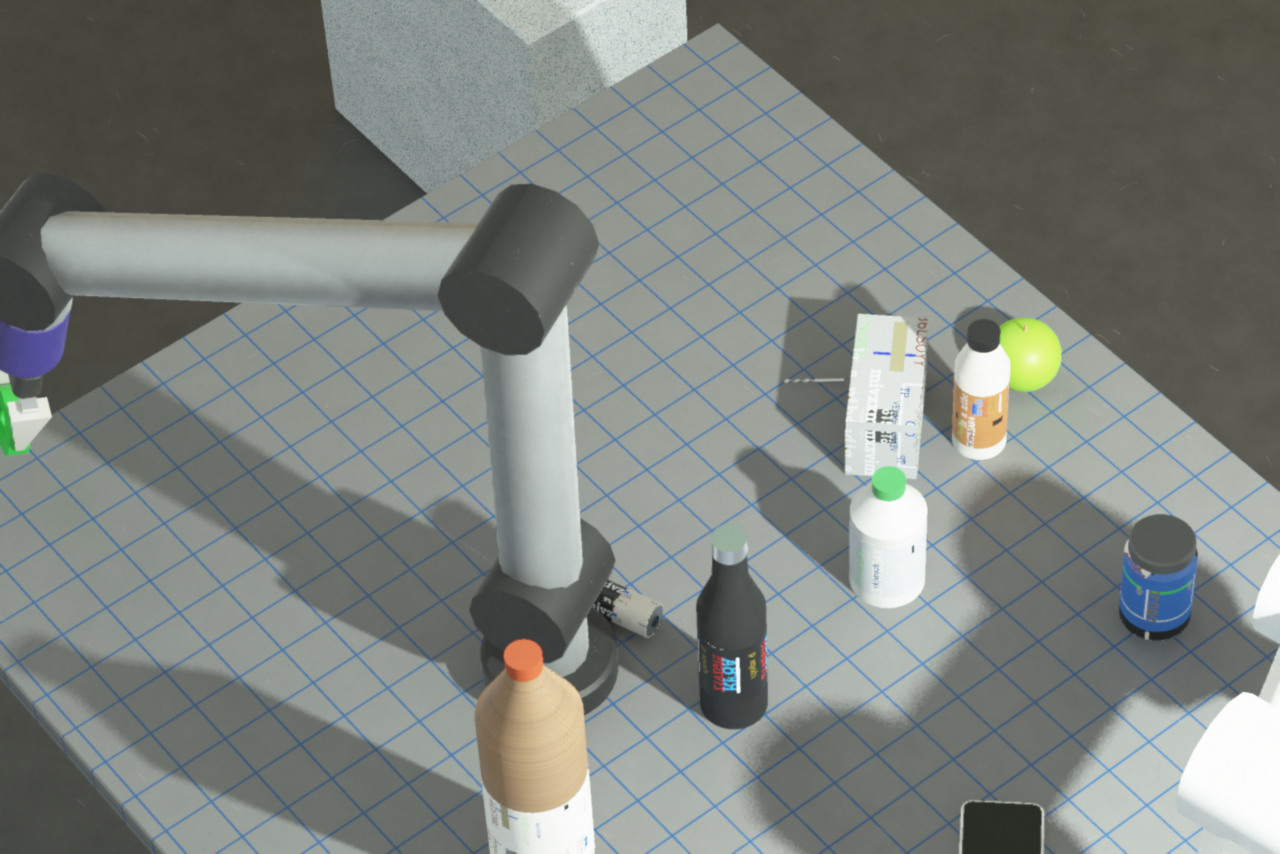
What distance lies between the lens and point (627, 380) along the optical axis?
3.63m

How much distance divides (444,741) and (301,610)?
0.20 metres

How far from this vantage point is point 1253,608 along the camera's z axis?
11.268 ft

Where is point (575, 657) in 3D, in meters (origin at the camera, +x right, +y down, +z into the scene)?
(-0.056, 0.201, 3.361)

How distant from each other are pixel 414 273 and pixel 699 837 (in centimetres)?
59.0

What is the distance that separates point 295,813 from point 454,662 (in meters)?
0.21

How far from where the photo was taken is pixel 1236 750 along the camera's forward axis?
2.85 metres

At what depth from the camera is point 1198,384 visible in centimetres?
468.7

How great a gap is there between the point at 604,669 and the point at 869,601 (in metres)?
0.26

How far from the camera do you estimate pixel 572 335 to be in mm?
3674

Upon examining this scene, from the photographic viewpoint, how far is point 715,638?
327.5cm

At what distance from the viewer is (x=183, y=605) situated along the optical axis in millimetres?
3481

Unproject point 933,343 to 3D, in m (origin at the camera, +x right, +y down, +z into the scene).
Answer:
(0.278, -0.079, 3.650)

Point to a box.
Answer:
(886,394)

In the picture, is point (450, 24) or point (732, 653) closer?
point (732, 653)

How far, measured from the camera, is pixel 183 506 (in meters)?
3.56

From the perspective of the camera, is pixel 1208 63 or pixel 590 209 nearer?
pixel 590 209

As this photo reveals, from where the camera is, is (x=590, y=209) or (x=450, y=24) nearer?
(x=590, y=209)
